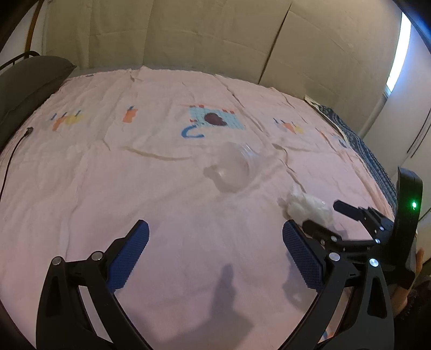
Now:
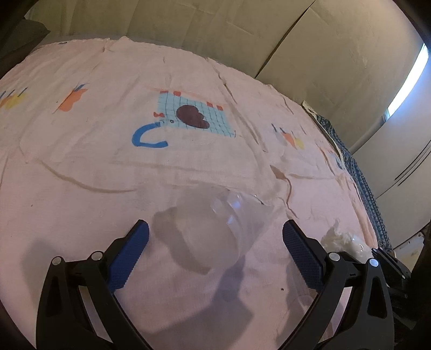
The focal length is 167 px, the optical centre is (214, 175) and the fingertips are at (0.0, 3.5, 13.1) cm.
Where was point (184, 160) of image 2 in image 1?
[215, 142]
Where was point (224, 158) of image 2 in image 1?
[240, 140]
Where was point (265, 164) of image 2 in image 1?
[268, 143]
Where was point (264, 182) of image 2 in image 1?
[267, 151]
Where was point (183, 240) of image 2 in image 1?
[220, 178]
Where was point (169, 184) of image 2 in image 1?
[209, 154]
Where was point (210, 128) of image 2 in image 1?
[228, 125]
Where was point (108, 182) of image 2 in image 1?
[175, 154]
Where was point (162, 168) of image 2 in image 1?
[203, 147]
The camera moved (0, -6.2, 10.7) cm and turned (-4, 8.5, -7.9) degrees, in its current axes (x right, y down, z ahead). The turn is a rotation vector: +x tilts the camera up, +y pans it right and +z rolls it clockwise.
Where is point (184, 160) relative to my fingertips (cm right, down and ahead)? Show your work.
Match in image 1: (215, 142)
Lens distortion: small
Without the rotation = (215, 142) rotated by (4, -8.5, 7.9) degrees = (195, 128)
Parallax in y = 128 - 160 = -32 px
Pixels from centre = 128 - 175 = -47 px
Depth = (focal length · move down - pixels from centre · move ahead) / parallax = (167 · (-6.2) - (-47) · 10.7) / (-32) = (-1035.4 - (-502.9)) / (-32) = -532.5 / (-32) = 16.6 cm
Right of the camera = (x - centre x) · depth / focal length = (184 - 214) · 16.6 / 167 = -3.0 cm
Down from the camera = (y - centre y) · depth / focal length = (160 - 175) · 16.6 / 167 = -1.5 cm
Offset = (right, down, depth) - fingertips = (-3.0, -1.5, 16.6) - (0.0, 3.5, 13.1) = (-3.0, -5.0, 3.5) cm
Between the fingers? no
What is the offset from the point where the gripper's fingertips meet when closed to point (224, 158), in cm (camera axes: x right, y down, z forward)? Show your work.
Match in image 1: (240, 140)
Lens distortion: small
Without the rotation = (240, 140) rotated by (4, -8.5, 7.9) degrees = (221, 130)
Parallax in y = 130 - 158 = -28 px
Pixels from centre = 130 - 175 = -45 px
Depth = (focal length · move down - pixels from centre · move ahead) / parallax = (167 · (-6.2) - (-45) · 10.7) / (-28) = (-1035.4 - (-481.5)) / (-28) = -553.9 / (-28) = 19.8 cm
Right of the camera = (x - centre x) · depth / focal length = (224 - 214) · 19.8 / 167 = 1.2 cm
Down from the camera = (y - centre y) · depth / focal length = (158 - 175) · 19.8 / 167 = -2.0 cm
Offset = (right, down, depth) - fingertips = (1.2, -2.0, 19.8) - (0.0, 3.5, 13.1) = (1.2, -5.5, 6.7) cm
Between the fingers? no
